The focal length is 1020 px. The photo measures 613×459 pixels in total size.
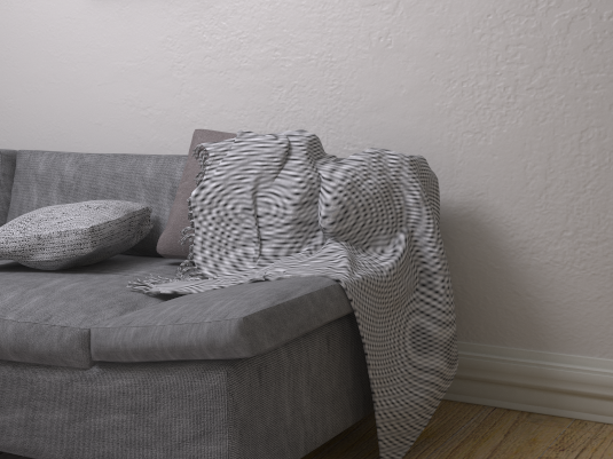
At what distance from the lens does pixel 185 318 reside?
2174mm

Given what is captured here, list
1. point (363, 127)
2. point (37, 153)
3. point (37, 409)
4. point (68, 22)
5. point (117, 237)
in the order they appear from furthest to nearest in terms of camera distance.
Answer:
point (68, 22) → point (37, 153) → point (363, 127) → point (117, 237) → point (37, 409)

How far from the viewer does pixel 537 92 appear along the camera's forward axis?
2859 millimetres

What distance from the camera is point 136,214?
301 centimetres

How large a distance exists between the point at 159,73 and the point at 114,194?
53 centimetres

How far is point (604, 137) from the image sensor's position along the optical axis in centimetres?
278

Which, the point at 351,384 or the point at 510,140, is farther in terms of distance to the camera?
the point at 510,140

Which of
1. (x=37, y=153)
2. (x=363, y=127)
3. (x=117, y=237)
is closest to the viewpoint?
(x=117, y=237)

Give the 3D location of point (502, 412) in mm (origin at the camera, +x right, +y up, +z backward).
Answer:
(572, -532, -2990)

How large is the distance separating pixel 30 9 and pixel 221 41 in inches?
34.6

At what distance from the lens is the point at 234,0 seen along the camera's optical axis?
10.9 ft

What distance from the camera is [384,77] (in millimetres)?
3094

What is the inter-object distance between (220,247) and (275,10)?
920mm

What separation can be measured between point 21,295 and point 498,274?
135cm

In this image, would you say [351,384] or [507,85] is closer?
[351,384]

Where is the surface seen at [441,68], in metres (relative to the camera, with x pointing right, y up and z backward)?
(0.40, 0.48, -3.00)

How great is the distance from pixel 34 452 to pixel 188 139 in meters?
1.39

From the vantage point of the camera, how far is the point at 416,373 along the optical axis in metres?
2.66

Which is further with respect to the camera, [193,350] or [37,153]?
[37,153]

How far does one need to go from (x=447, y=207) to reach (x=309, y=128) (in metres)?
0.53

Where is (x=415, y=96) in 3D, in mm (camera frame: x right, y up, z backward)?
(330, 403, -3052)

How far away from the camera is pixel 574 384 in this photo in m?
2.89

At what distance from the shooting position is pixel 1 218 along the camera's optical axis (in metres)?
3.51
